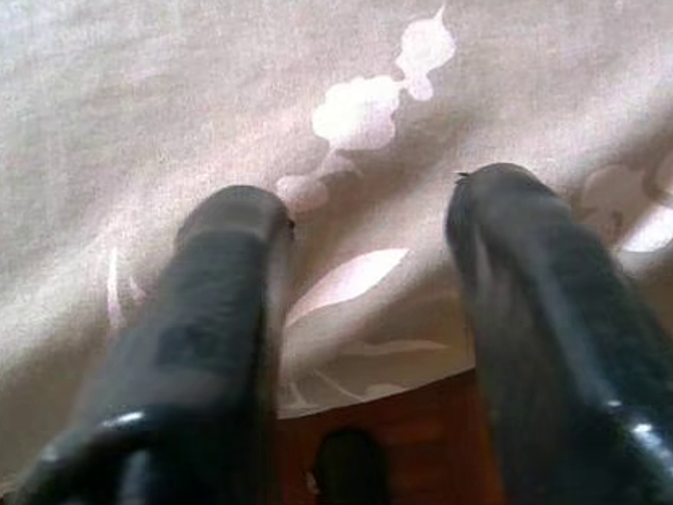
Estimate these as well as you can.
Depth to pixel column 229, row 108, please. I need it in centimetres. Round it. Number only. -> 15
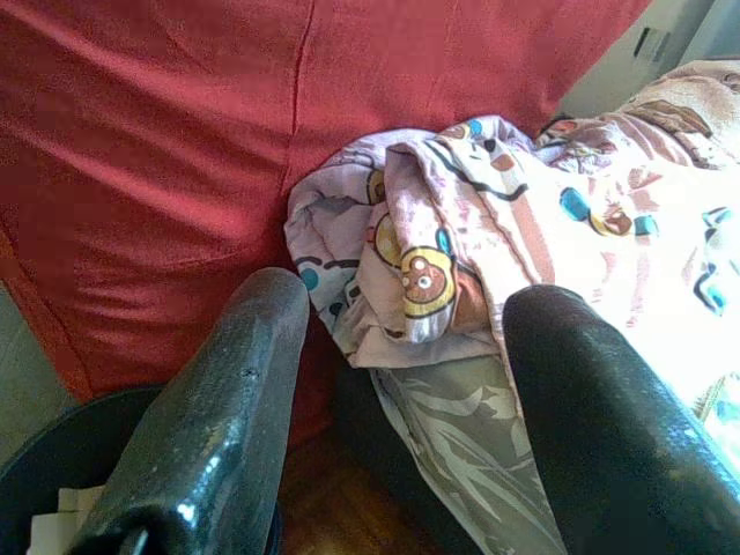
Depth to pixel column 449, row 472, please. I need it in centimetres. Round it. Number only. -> 55
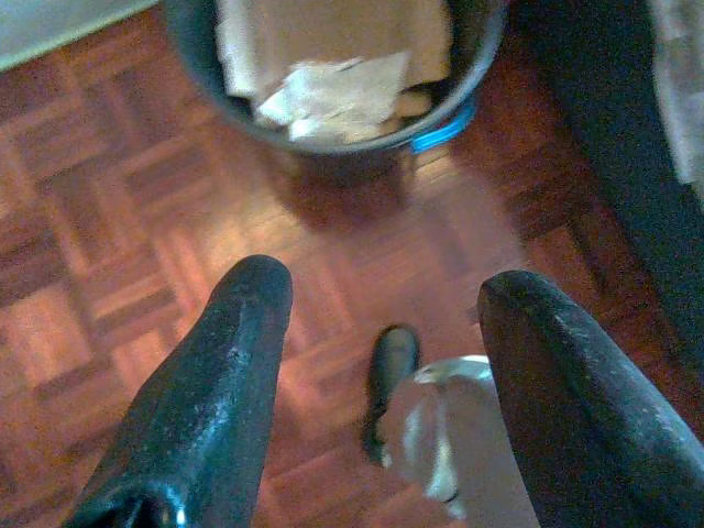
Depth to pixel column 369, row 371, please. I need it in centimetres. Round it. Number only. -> 66
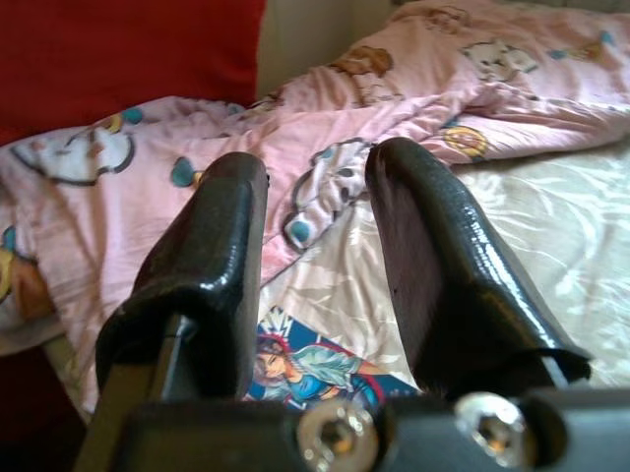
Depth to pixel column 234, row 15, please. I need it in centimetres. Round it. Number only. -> 74
